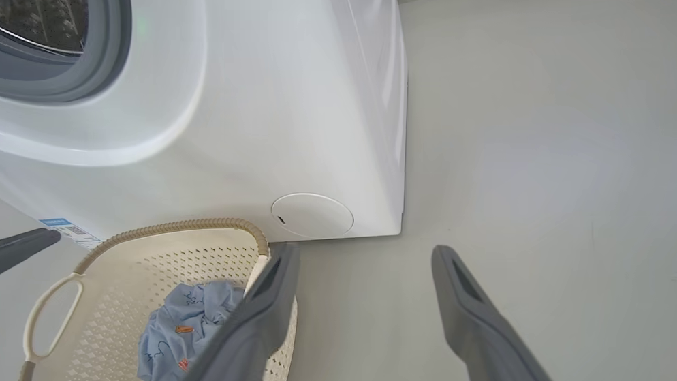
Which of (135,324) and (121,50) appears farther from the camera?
(135,324)

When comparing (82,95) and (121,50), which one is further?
(82,95)

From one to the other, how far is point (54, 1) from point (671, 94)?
0.900 metres

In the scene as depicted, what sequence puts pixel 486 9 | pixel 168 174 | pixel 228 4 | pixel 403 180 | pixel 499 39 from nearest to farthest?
pixel 228 4, pixel 168 174, pixel 403 180, pixel 499 39, pixel 486 9

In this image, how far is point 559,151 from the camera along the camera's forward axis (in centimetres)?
45.8

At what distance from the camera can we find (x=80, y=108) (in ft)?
1.161

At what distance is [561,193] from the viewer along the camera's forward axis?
1.382ft

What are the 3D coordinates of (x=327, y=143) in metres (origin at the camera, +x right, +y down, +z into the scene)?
(-0.010, -0.045, 0.322)

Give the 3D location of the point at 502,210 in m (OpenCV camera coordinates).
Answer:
(0.221, 0.027, 0.435)

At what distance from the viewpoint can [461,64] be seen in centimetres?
64.1

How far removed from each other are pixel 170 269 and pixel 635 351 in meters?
0.567

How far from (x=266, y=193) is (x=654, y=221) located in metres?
0.461

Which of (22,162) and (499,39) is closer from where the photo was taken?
(22,162)

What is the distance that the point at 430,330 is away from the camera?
1.229ft

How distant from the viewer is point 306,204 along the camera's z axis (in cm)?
41.1

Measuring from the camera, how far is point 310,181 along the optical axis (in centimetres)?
37.4

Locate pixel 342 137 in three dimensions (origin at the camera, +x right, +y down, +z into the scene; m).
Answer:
(0.004, -0.050, 0.313)

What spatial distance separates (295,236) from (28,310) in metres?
0.559

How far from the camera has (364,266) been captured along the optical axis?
0.452 meters

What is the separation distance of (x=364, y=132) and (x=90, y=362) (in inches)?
17.50

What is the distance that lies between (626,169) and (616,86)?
0.169m

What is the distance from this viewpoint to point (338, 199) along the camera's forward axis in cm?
39.7

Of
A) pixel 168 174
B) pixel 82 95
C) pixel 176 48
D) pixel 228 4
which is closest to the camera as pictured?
pixel 228 4
